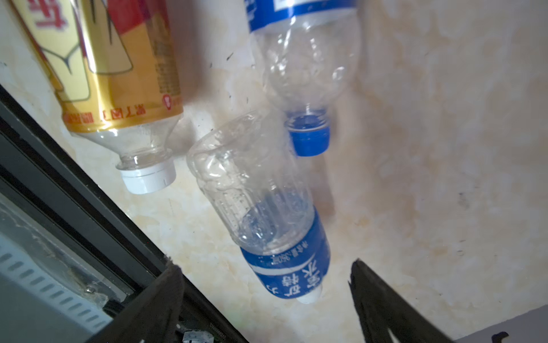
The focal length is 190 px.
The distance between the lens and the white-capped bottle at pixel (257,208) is 110 millimeters.
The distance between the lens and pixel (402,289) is 242 millimeters.
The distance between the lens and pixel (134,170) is 109 millimeters.
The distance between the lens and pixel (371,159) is 171 millimeters.
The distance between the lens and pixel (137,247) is 184 millimeters.
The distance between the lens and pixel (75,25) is 74 millimeters.
